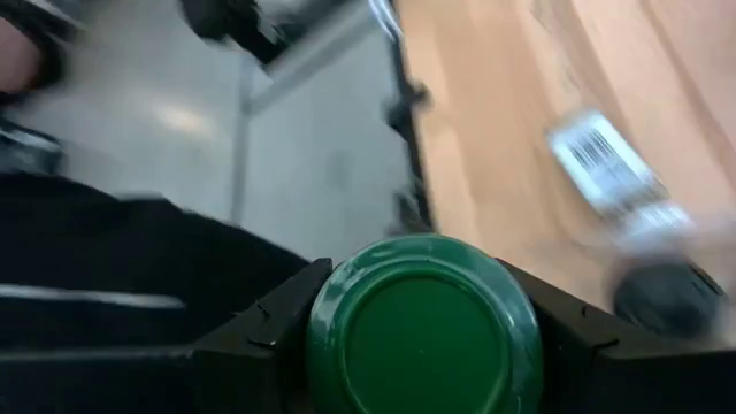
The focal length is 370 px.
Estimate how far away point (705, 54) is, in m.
0.277
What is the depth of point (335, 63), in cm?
193.0
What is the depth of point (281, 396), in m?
0.065
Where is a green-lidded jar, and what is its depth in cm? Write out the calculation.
Location: (424, 326)
Edge pixels: (308, 323), (537, 323)
Apparent size = 537 - 308 = 229 px
Physical size ≈ 4.4 cm
Distance = focal length * physical size / apparent size = 370 * 4.4 / 229 = 7.1 cm
